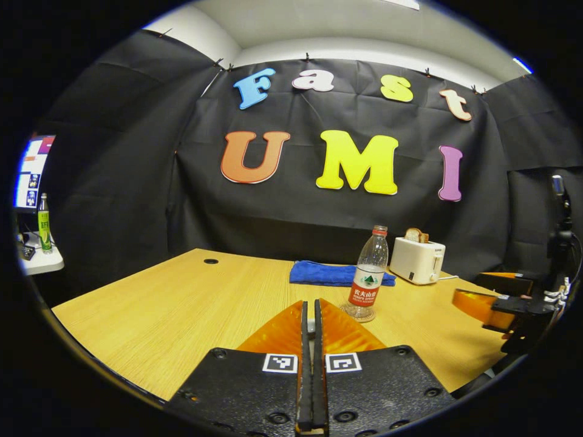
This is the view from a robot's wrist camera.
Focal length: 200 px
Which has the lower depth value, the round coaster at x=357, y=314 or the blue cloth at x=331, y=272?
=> round coaster
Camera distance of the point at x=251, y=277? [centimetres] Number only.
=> 55.1
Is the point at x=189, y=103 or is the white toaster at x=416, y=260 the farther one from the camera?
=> point at x=189, y=103
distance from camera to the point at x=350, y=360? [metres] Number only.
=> 0.060
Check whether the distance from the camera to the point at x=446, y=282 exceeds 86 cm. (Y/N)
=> N
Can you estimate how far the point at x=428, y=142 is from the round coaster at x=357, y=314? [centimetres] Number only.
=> 88.4
